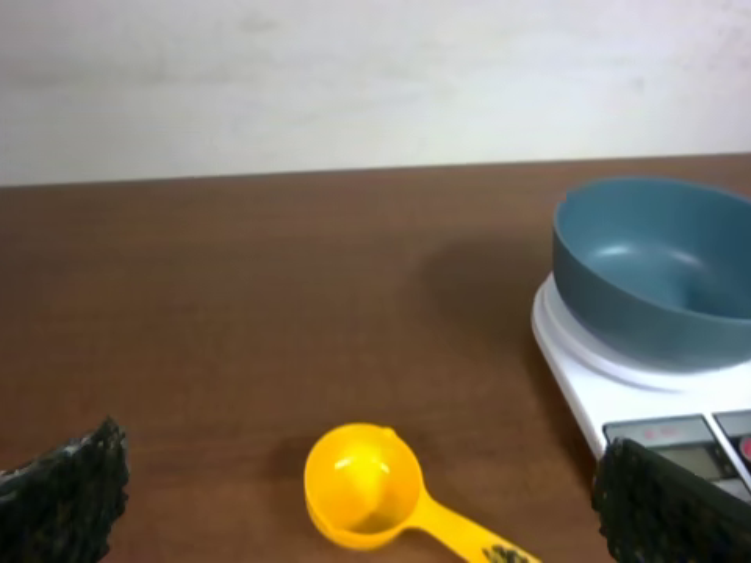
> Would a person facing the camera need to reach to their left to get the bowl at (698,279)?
yes
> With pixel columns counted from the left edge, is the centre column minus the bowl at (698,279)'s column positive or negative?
negative
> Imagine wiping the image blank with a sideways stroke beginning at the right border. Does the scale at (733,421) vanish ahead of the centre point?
yes
